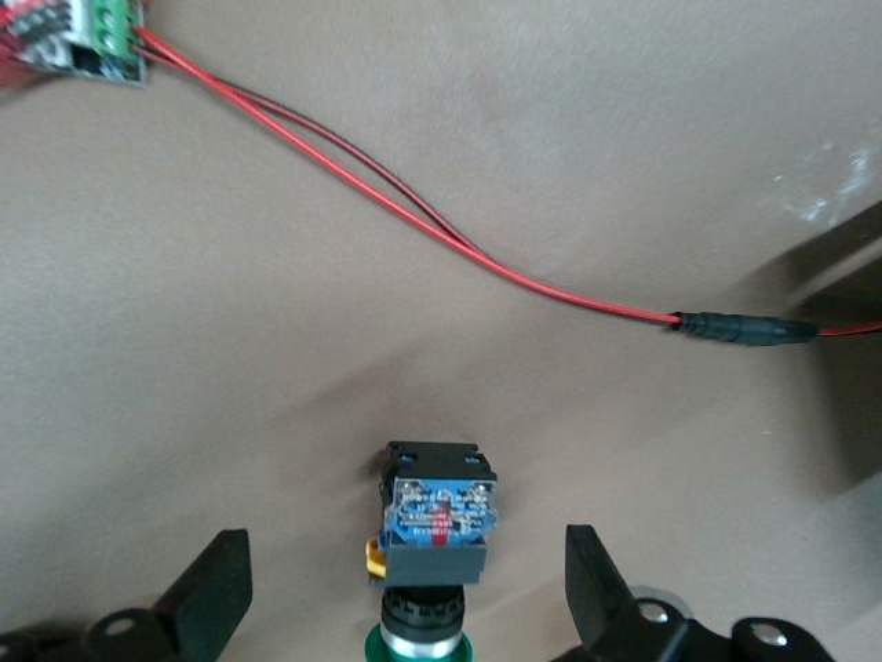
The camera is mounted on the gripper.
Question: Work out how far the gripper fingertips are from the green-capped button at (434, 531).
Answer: 1.0 cm

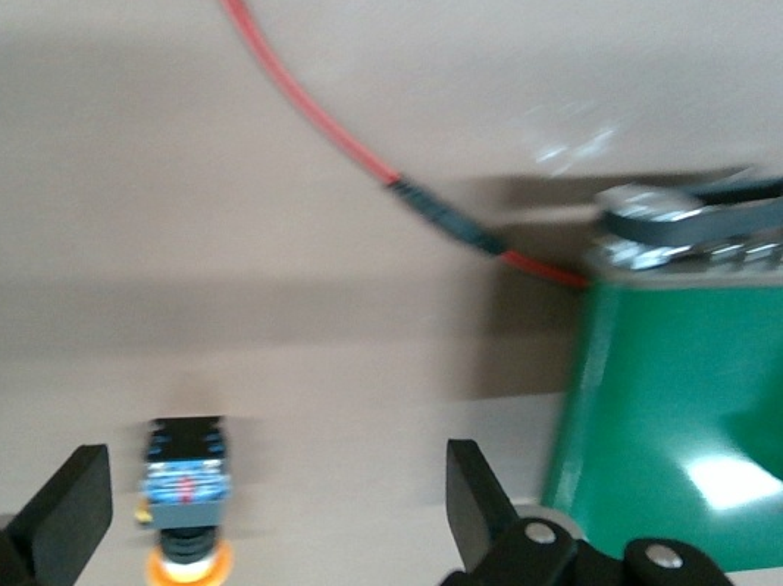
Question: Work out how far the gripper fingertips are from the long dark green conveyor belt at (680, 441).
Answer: 16.6 cm

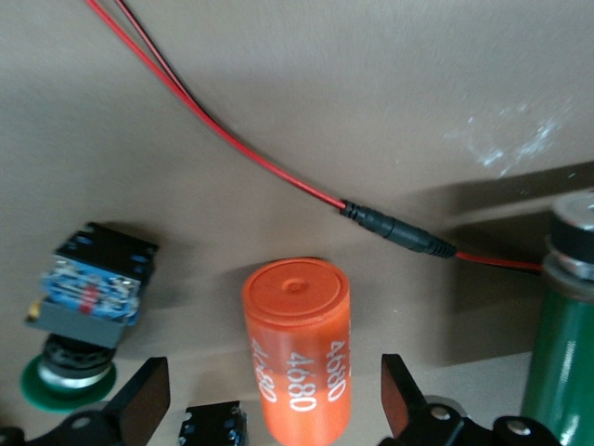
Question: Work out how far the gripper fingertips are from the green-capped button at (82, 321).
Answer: 8.5 cm

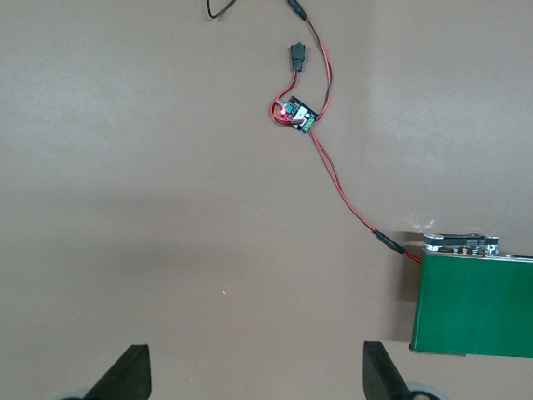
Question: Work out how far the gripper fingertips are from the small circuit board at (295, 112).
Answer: 43.4 cm

